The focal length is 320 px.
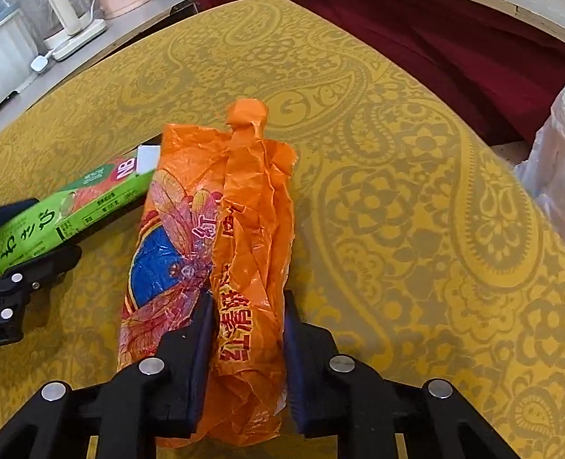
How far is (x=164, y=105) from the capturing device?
25.0cm

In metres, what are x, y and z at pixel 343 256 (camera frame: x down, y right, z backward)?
(0.013, 0.029, -0.152)

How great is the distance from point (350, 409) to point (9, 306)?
0.164 metres

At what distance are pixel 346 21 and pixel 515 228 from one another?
533mm

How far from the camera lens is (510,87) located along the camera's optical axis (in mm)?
377

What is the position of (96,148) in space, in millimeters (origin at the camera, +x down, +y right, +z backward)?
(-69, -157, -240)

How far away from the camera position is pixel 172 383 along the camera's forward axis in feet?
0.235

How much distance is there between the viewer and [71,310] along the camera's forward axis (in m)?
0.162

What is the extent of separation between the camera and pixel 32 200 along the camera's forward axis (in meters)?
0.187

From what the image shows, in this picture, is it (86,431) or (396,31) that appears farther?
(396,31)

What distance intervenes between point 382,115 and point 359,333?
139 millimetres

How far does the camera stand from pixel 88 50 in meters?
0.495

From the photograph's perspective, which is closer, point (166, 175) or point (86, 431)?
point (86, 431)

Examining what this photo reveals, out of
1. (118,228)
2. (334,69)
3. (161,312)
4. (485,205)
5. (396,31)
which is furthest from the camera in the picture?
(396,31)

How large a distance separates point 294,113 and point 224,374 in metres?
0.174

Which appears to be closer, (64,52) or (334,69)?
(334,69)

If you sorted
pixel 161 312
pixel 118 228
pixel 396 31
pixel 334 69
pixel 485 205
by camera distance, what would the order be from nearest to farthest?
pixel 161 312 → pixel 485 205 → pixel 118 228 → pixel 334 69 → pixel 396 31

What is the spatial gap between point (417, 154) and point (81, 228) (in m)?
0.206

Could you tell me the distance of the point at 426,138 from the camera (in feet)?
0.593

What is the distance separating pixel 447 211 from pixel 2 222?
0.946ft

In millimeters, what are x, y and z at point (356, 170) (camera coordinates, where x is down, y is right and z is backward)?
(-33, 42, -178)

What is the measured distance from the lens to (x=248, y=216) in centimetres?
12.4

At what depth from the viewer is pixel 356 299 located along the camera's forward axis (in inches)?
5.51
